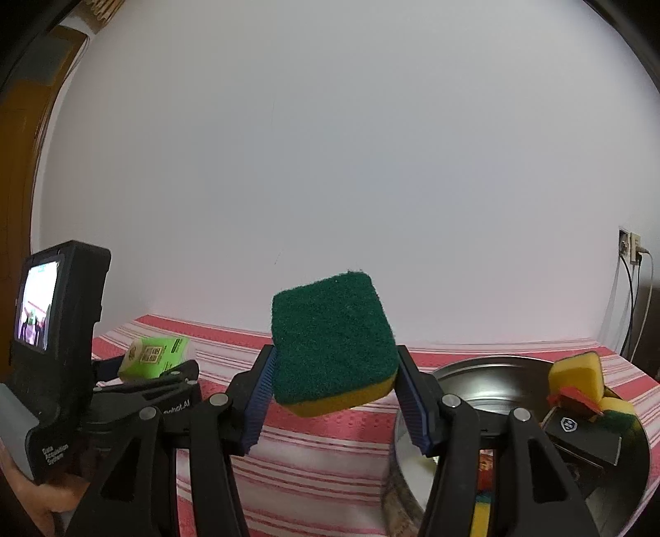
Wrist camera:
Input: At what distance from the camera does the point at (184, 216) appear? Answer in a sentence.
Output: In this image, the depth of the point at (184, 216) is roughly 447 millimeters.
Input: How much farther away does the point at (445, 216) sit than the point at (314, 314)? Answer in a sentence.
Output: Measured from the camera, the point at (445, 216) sits behind the point at (314, 314) by 258 millimeters.
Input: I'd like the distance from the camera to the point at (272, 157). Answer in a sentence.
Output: The distance between the lens and the point at (272, 157) is 394 millimeters.
